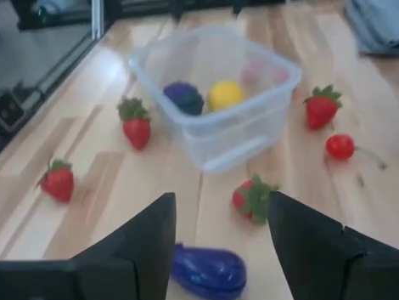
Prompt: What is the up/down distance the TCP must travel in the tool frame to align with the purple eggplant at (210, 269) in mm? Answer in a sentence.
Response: In the gripper's frame, the purple eggplant at (210, 269) sits relative to its pointing line, up or down, at 77 mm down.

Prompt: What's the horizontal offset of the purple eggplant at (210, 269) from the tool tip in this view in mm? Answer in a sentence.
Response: The side-to-side move that centers the gripper on the purple eggplant at (210, 269) is 2 mm left.

